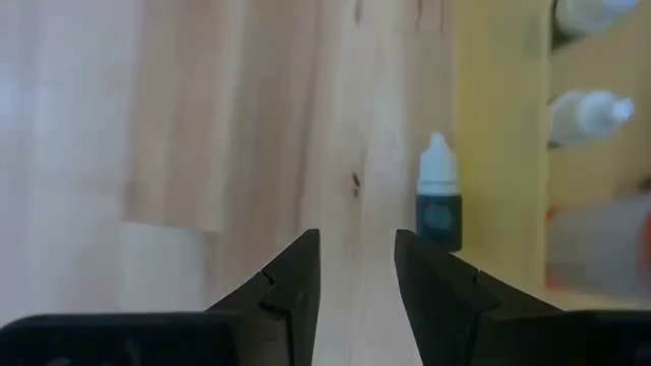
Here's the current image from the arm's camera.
1. how much distance between gripper fingers and the dark food coloring bottle at [439, 194]
[m] No need to be exact. Reply in plain English.
0.05 metres.
